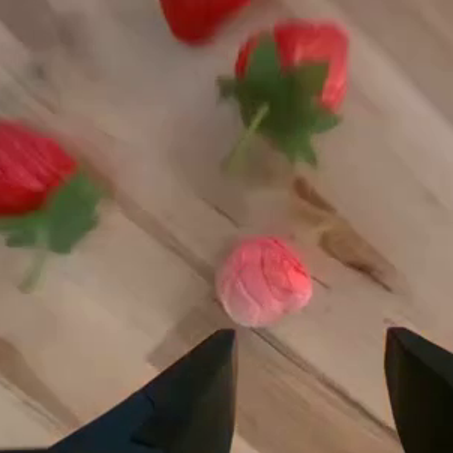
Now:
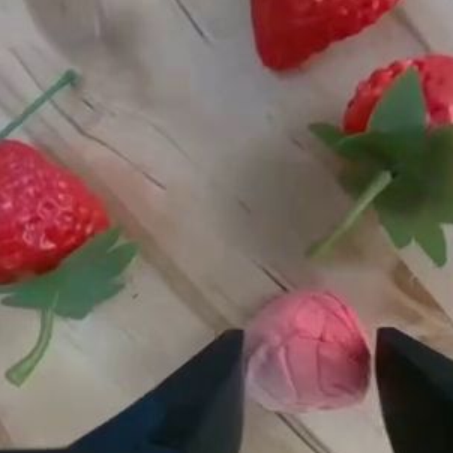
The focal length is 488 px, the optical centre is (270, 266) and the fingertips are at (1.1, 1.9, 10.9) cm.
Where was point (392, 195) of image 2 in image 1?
[277, 124]
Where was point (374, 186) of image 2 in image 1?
[258, 115]
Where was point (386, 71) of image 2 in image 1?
[255, 34]
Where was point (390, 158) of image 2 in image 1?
[266, 95]
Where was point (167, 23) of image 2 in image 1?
[103, 18]
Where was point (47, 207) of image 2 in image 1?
[33, 159]
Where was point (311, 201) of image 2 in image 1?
[228, 140]
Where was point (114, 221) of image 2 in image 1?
[83, 169]
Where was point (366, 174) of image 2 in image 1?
[258, 110]
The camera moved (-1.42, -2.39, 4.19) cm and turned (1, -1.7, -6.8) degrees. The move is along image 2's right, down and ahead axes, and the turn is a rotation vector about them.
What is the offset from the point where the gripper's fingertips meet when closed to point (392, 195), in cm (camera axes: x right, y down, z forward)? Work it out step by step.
Match in image 1: (277, 124)
Lens distortion: small
With the camera's turn undone = (277, 124) rotated by (-1, 1.7, 6.8) degrees = (308, 136)
Disparity in x = 308 - 392 = -84 px
Pixels from centre = 308 - 270 = 38 px
Depth = (focal length * move right - pixels from centre * move ahead) / disparity = (488 * (-1.42) - 38 * 4.19) / (-84) = (-692.96 - 159.22) / (-84) = -852.18 / (-84) = 10.1 cm
Right of the camera = (x - centre x) * depth / focal length = (392 - 270) * 10.1 / 488 = 2.5 cm
Down from the camera = (y - centre y) * depth / focal length = (195 - 266) * 10.1 / 488 = -1.5 cm
Offset = (right, down, depth) - fingertips = (2.5, -1.5, 10.1) - (1.1, 1.9, 10.9) = (1.4, -3.4, -0.8) cm
Between the fingers? no
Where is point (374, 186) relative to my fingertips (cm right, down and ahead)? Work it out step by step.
Match in image 1: (258, 115)
Lens distortion: small
With the camera's turn undone = (258, 115) rotated by (-1, 1.7, 6.8) degrees = (290, 125)
Disparity in x = 290 - 374 = -84 px
Pixels from centre = 290 - 270 = 20 px
Depth = (focal length * move right - pixels from centre * move ahead) / disparity = (488 * (-1.42) - 20 * 4.19) / (-84) = (-692.96 - 83.8) / (-84) = -776.76 / (-84) = 9.2 cm
Right of the camera = (x - centre x) * depth / focal length = (374 - 270) * 9.2 / 488 = 2.0 cm
Down from the camera = (y - centre y) * depth / focal length = (186 - 266) * 9.2 / 488 = -1.5 cm
Offset = (right, down, depth) - fingertips = (2.0, -1.5, 9.2) - (1.1, 1.9, 10.9) = (0.9, -3.4, -1.7) cm
Between the fingers? no
